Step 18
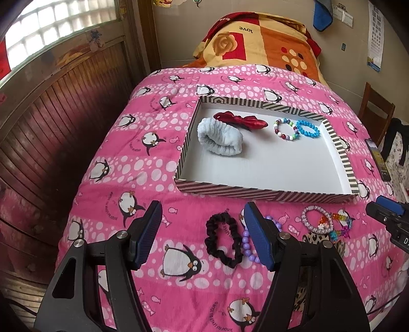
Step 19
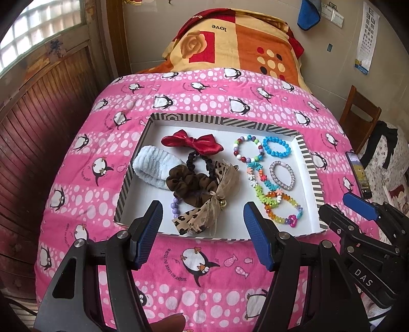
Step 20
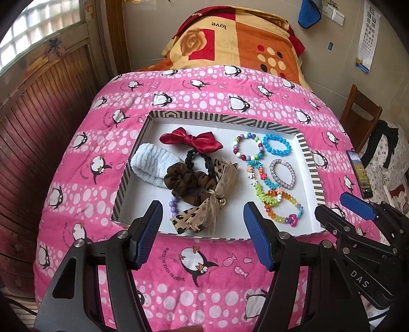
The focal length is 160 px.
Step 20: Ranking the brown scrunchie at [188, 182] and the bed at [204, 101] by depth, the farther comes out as the bed.
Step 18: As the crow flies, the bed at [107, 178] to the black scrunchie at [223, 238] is 23 cm.
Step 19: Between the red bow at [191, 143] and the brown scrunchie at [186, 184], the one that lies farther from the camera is the red bow.
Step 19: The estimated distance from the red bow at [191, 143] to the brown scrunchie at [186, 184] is 9 cm.
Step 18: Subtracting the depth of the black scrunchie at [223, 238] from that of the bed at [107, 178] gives 6 cm.
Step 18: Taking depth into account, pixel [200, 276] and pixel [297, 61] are 73 cm apart.
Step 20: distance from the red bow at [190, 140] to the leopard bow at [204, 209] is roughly 13 cm
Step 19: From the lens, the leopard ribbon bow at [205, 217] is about 20 cm away.
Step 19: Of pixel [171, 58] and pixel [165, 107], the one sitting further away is pixel [171, 58].
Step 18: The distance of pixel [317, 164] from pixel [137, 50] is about 80 cm.
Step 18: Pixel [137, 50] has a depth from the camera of 53 cm.
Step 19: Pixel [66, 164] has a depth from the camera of 25 cm.
